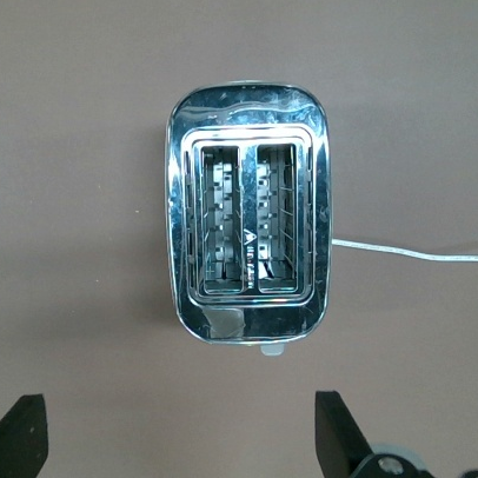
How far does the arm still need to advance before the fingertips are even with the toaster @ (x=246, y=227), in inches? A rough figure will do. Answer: approximately 11 inches
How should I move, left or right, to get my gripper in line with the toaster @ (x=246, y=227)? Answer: right
